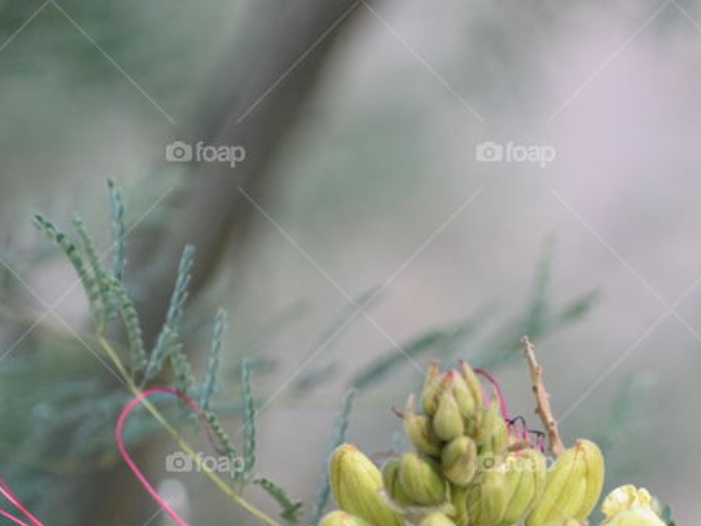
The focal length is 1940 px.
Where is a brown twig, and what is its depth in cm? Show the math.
Pixel: (543, 399)
Endpoints: (524, 339), (557, 455)
Size in the image = √((557 - 524)² + (455 - 339)²) = 121 px
Real size ≈ 2.2 cm
Depth = focal length · real size / size in the image = 1940 · 2.2 / 121 = 35.3 cm
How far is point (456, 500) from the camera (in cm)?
33.9
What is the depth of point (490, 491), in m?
0.333
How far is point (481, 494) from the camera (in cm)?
33.3
